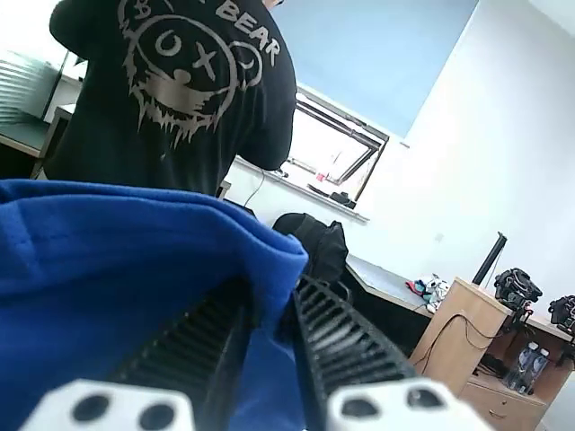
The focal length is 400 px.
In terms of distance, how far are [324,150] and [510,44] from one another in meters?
1.26

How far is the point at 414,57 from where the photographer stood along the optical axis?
229.3cm

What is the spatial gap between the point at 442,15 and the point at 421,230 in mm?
1241

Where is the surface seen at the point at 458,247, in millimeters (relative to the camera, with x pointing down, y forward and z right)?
(204, 2620, 1048)

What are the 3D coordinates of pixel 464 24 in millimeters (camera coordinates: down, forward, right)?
(-1084, 2306, 951)

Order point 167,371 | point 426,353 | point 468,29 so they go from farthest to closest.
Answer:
point 468,29
point 426,353
point 167,371

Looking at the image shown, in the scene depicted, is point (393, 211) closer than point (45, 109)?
No

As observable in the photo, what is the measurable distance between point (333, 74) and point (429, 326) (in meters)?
1.40

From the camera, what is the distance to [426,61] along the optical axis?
2.31 meters

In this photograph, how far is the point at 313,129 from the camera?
2.30 meters

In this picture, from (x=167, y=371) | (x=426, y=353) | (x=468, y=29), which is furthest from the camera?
(x=468, y=29)

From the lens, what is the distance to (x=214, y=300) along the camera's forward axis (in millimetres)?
111

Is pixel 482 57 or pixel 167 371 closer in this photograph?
pixel 167 371

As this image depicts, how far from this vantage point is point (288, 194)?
7.683 feet

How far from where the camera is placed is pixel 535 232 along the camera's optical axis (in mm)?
2696

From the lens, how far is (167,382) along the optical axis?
0.272 ft

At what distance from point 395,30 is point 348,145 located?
67.0 centimetres

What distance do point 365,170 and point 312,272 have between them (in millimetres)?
764

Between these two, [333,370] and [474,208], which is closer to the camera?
[333,370]

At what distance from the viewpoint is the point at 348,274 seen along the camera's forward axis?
2.04 meters

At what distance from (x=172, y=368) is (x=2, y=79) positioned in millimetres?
1838

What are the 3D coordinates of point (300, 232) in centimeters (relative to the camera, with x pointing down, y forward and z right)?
(8.3, 205.0, 2.2)

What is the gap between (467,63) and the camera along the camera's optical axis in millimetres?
2367
